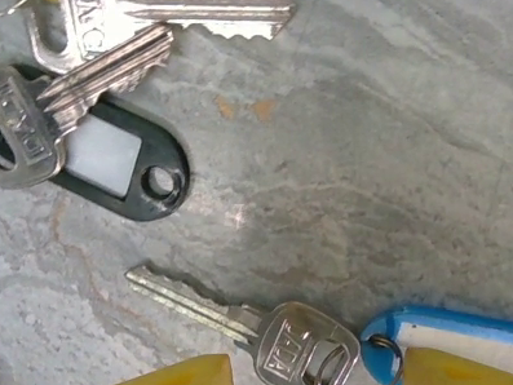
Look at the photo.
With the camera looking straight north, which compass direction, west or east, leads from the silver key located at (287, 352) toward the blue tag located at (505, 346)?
east
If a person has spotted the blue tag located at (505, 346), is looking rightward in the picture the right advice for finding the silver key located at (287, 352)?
no
